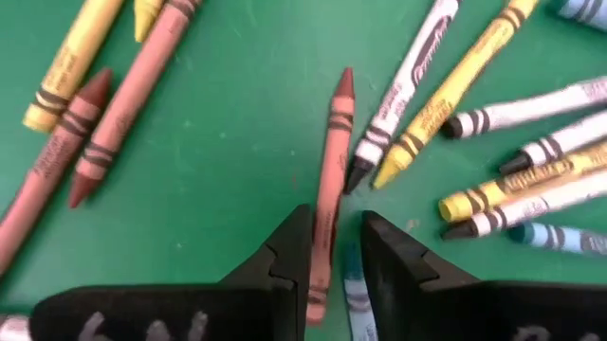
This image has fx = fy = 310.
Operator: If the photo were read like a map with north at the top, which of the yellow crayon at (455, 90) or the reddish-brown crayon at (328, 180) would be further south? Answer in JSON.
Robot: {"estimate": "the reddish-brown crayon"}
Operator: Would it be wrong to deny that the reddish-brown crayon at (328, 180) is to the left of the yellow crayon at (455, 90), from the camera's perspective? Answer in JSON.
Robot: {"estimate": "yes"}
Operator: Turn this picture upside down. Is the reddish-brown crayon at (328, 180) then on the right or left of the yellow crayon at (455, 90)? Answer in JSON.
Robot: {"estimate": "right"}
